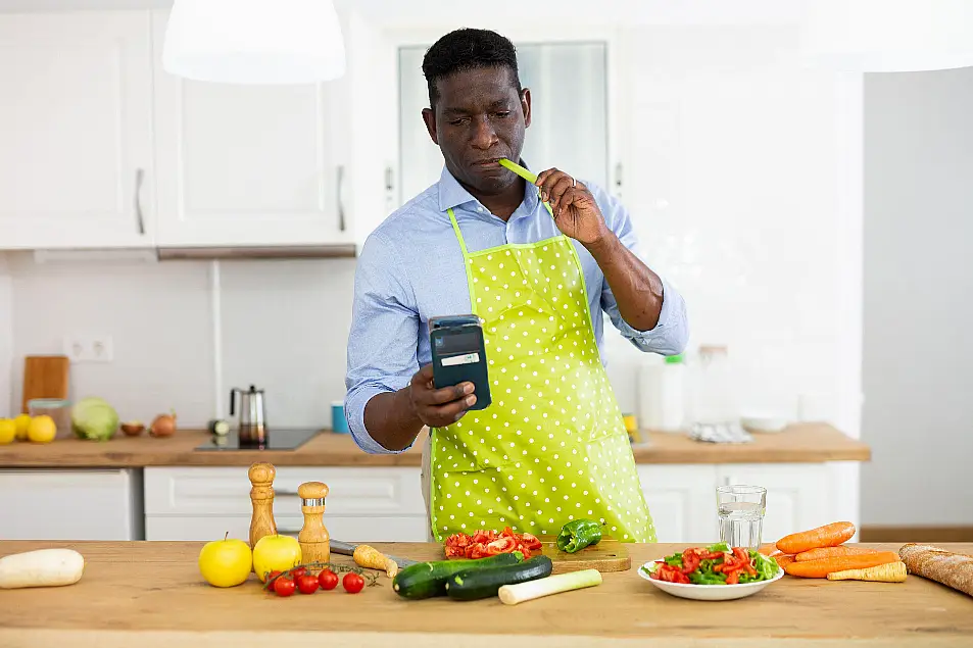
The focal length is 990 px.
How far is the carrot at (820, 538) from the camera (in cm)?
156.3
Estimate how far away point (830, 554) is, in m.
1.535
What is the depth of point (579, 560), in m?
1.565
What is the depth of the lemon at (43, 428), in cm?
316.8
